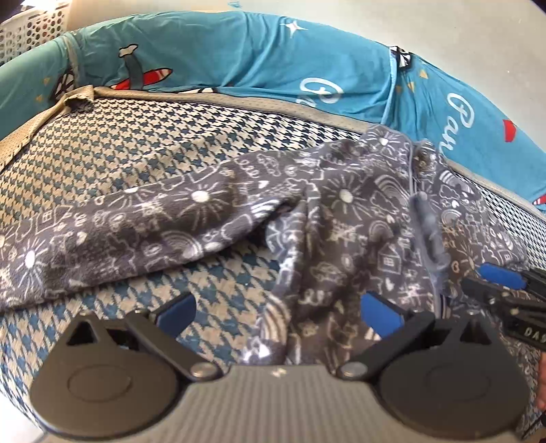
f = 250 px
Find the distance between the houndstooth mattress at [119, 146] and the camera. Roughly is fine.
Answer:
292 mm
Tell me: the teal cartoon-print bedsheet at [273, 61] or the point at [205, 141], which is nearer the camera?
Answer:
The point at [205, 141]
I'd like the distance from the camera to the point at [291, 205]. Roughly is fine.
Answer:
235 mm
Which of these is closer to the viewer: the point at [212, 242] or the point at [362, 182]?
Answer:
The point at [212, 242]
Depth of the point at [132, 263] from the viewer? Roughly is fine.
Answer:
188 mm
